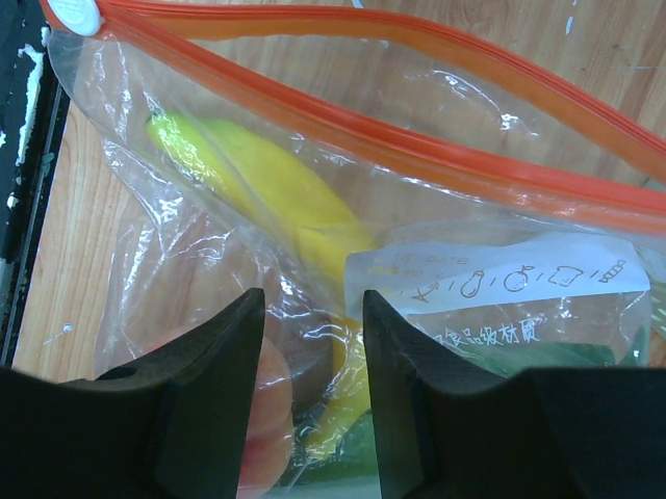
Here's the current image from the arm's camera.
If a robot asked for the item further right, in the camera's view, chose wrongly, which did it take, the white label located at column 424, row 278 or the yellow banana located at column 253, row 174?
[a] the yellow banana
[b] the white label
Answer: a
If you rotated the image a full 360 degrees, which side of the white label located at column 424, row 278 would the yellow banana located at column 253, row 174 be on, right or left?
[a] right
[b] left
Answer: b
